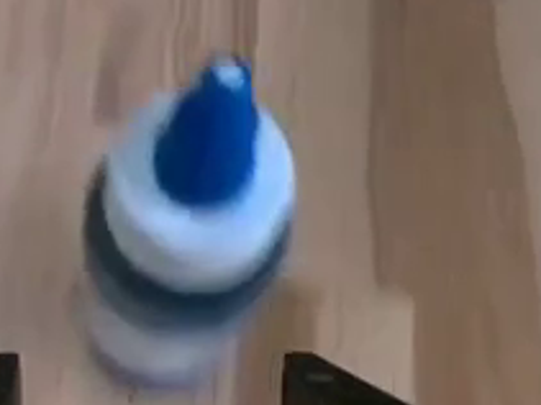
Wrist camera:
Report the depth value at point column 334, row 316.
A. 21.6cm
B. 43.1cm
A. 21.6cm
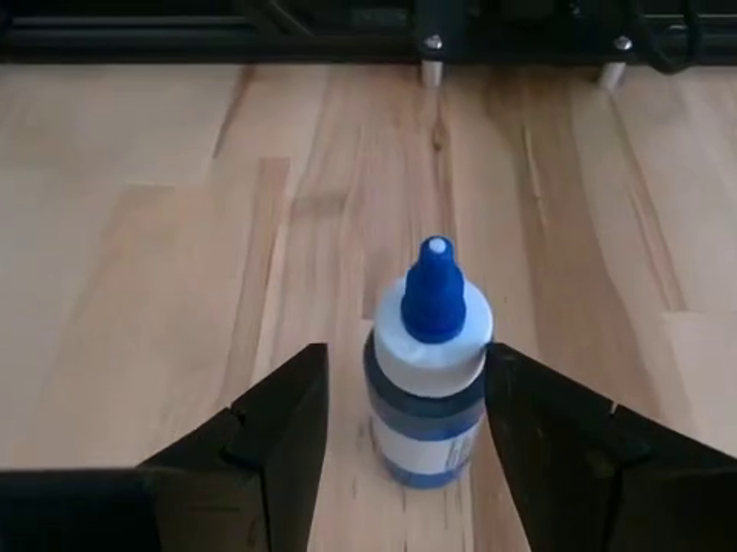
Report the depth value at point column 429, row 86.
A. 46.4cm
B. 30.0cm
B. 30.0cm
